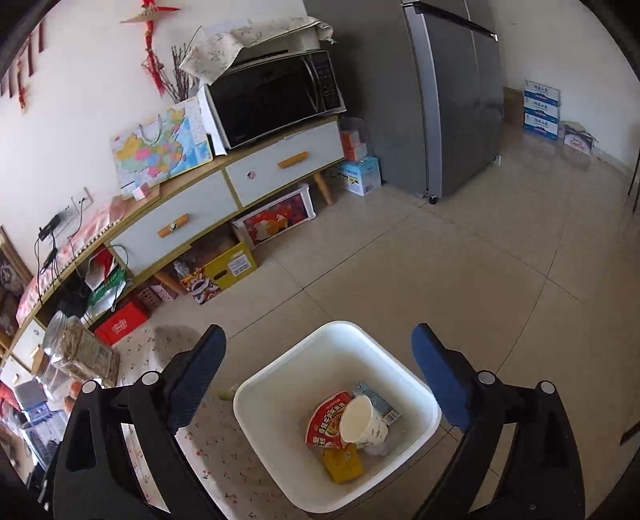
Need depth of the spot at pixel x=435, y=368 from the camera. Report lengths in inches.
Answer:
3
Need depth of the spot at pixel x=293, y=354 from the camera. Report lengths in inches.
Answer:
13
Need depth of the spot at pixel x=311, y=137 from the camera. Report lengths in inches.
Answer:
33
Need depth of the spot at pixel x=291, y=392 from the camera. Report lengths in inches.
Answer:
15
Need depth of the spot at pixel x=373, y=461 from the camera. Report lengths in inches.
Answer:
14
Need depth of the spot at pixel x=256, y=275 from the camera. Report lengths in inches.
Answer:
35
